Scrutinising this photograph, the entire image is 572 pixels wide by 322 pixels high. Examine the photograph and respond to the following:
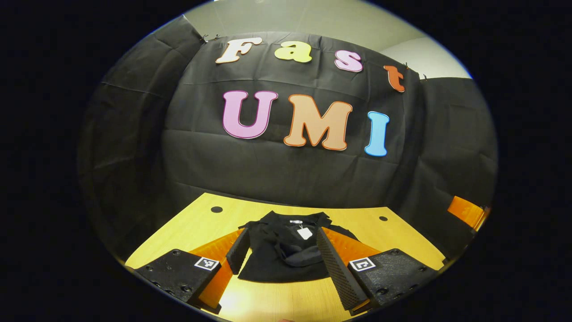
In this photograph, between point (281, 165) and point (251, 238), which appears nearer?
point (251, 238)

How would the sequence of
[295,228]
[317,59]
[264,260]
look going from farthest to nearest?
[317,59] > [295,228] > [264,260]

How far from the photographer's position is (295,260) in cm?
27.3

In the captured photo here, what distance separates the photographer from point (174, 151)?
656mm

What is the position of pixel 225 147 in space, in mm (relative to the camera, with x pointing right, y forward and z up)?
(-304, 662, 87)

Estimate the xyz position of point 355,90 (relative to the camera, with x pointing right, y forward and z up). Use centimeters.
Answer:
(39.5, 62.9, 46.4)

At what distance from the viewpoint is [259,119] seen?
65.0 centimetres

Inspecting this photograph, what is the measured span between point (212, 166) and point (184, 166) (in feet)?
0.657

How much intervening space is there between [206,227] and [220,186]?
35.0cm

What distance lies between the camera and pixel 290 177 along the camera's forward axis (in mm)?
699

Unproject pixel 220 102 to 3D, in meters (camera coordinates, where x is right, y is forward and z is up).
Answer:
(-0.354, 0.638, 0.368)

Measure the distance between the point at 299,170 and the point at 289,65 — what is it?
66.7 centimetres

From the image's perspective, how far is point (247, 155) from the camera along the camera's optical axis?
2.202 feet

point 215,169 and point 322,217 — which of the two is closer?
point 322,217

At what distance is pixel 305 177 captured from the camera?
700 millimetres

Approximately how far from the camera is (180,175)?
0.678 meters

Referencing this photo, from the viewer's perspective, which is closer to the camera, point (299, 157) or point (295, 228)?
point (295, 228)

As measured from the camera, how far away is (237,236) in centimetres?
11.7

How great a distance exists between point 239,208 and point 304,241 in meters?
0.316

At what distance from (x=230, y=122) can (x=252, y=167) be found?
0.935 feet

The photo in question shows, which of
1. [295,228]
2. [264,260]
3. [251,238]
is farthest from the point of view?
[295,228]

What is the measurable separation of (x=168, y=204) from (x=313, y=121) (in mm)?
1073

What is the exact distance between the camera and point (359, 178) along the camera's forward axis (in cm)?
70.0
